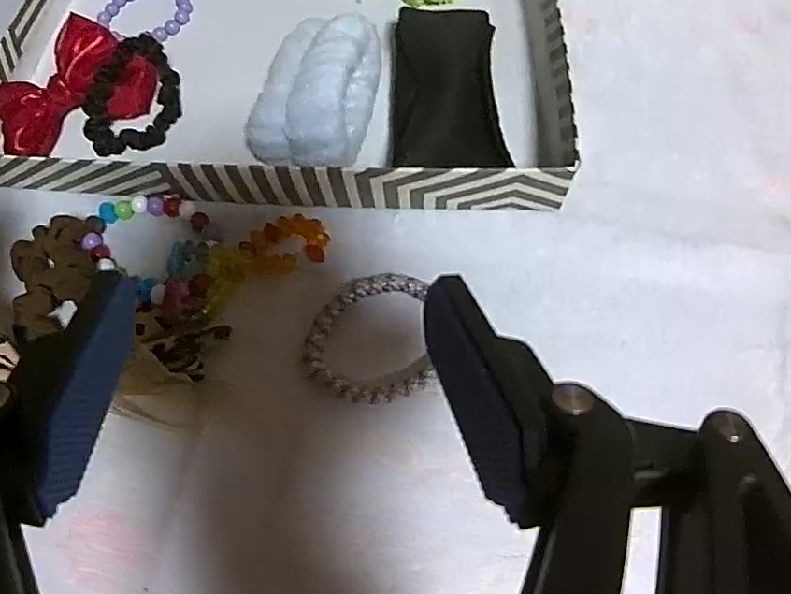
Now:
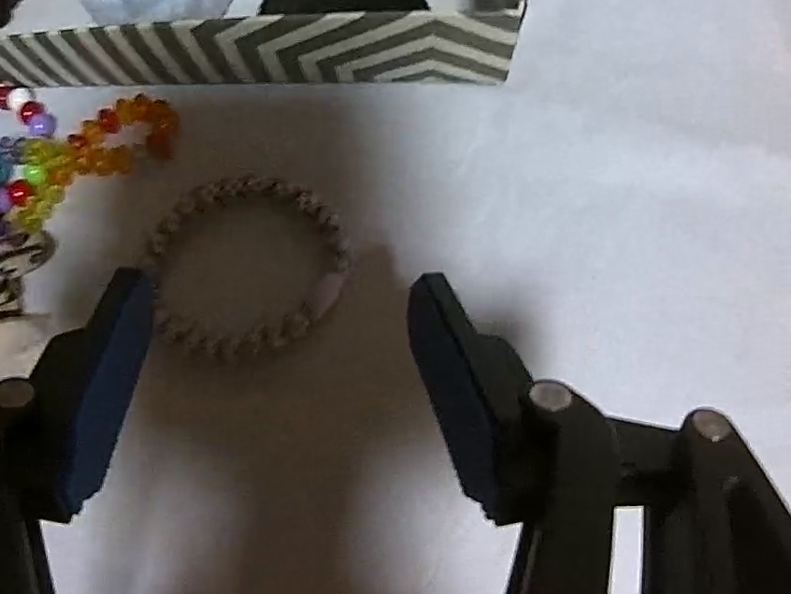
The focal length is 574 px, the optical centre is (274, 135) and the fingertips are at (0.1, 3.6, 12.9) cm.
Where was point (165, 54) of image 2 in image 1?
[327, 188]
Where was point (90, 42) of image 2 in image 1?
[271, 176]
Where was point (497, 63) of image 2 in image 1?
[556, 198]
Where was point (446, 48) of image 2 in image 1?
[524, 189]
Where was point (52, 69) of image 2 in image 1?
[227, 190]
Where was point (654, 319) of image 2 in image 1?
[661, 371]
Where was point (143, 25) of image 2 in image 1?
[319, 169]
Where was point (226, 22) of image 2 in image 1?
[379, 171]
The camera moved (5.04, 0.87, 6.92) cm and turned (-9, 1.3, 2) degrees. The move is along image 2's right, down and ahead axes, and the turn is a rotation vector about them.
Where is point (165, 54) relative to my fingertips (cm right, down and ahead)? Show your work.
In image 1: (327, 188)
Lens distortion: small
Without the rotation = (327, 188) rotated by (9, -1.3, -2) degrees = (314, 96)
Disparity in x = 314 - 165 = 149 px
Pixels from centre = 314 - 274 = 40 px
Depth = (focal length * move right - pixels from centre * move ahead) / disparity = (574 * 5.04 - 40 * 6.92) / 149 = (2892.96 - 276.8) / 149 = 2616.16 / 149 = 17.6 cm
Right of the camera = (x - centre x) * depth / focal length = (165 - 274) * 17.6 / 574 = -3.3 cm
Down from the camera = (y - centre y) * depth / focal length = (54 - 135) * 17.6 / 574 = -2.5 cm
From the fingertips = (right, down, depth) - fingertips = (-3.3, -2.5, 17.6) - (0.1, 3.6, 12.9) = (-3.4, -6.1, 4.7) cm
Is that point where the fingertips would close? no
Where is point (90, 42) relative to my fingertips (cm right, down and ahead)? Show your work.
In image 1: (271, 176)
Lens distortion: small
Without the rotation = (271, 176) rotated by (9, -1.3, -2) degrees = (258, 86)
Disparity in x = 258 - 90 = 168 px
Pixels from centre = 258 - 274 = -16 px
Depth = (focal length * move right - pixels from centre * move ahead) / disparity = (574 * 5.04 - (-16) * 6.92) / 168 = (2892.96 - (-110.72)) / 168 = 3003.68 / 168 = 17.9 cm
Right of the camera ~ -6.0 cm
Down from the camera ~ -3.0 cm
From the fingertips = (right, down, depth) - fingertips = (-6.0, -3.0, 17.9) - (0.1, 3.6, 12.9) = (-6.1, -6.6, 5.0) cm
Is that point where the fingertips would close? no
